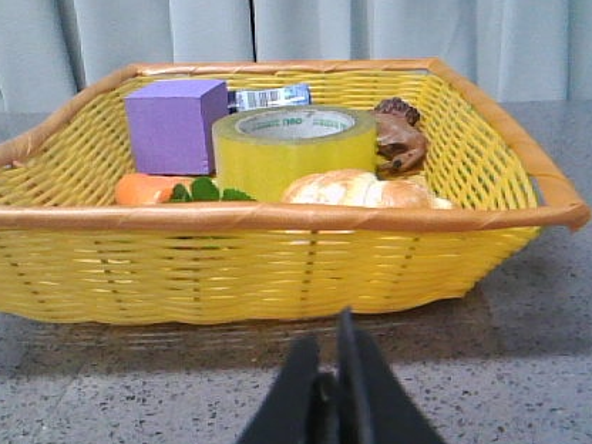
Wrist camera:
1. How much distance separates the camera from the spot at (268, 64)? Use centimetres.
61.9 centimetres
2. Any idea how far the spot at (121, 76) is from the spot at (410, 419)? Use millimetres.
555 millimetres
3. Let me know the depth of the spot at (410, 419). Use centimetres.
8.5 centimetres
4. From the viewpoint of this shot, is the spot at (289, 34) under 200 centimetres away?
yes
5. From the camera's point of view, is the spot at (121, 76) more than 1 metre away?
no
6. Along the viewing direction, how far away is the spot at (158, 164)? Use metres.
0.528 metres
